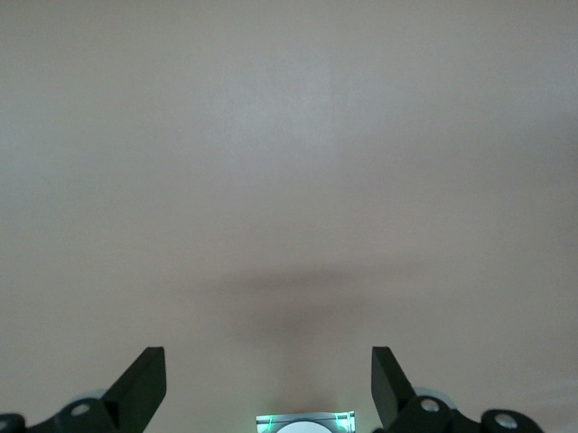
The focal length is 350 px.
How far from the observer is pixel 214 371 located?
2.150 feet

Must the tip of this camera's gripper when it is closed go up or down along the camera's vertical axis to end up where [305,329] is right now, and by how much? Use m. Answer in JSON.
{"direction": "down", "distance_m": 0.139}

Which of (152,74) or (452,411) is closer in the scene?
(452,411)

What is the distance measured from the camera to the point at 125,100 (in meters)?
0.569

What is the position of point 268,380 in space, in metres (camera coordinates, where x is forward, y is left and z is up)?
(0.661, 0.044, -0.303)

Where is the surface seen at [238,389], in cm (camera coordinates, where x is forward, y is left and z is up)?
(66.2, 10.1, -32.2)

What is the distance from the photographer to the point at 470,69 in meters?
0.559

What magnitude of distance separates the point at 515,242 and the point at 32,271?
0.857 meters

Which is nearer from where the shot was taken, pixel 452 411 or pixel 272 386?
pixel 452 411

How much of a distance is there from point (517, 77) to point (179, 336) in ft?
2.391

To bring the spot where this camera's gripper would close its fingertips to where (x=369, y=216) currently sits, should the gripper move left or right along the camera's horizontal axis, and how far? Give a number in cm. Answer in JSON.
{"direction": "right", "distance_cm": 14.5}

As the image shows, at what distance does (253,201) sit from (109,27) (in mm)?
358

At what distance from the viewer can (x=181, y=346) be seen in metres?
0.646

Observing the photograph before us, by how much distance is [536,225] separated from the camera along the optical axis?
604 millimetres

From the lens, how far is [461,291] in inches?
24.64

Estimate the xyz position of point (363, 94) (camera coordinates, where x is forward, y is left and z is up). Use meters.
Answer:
(0.568, -0.117, 0.205)

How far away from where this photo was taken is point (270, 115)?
1.884 ft

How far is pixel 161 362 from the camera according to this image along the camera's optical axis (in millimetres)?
146

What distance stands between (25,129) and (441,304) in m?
0.775

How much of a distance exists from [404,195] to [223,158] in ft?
1.026

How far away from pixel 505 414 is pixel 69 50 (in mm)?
701

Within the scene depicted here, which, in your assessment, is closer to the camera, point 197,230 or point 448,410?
point 448,410

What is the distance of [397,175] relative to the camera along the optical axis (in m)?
0.592

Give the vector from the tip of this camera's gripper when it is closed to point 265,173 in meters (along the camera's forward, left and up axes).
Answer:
(0.428, 0.033, 0.141)

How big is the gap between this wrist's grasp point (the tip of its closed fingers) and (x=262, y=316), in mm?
489
